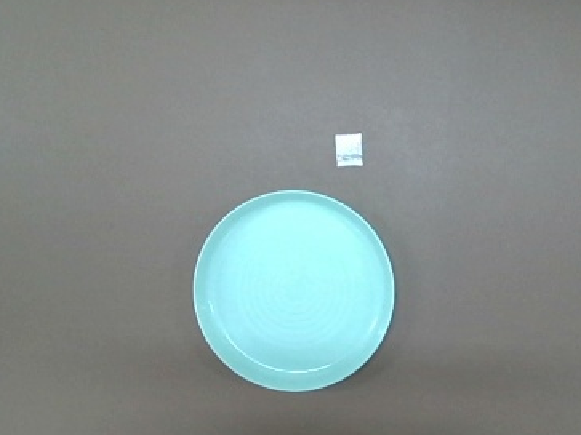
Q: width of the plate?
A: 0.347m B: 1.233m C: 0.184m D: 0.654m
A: C
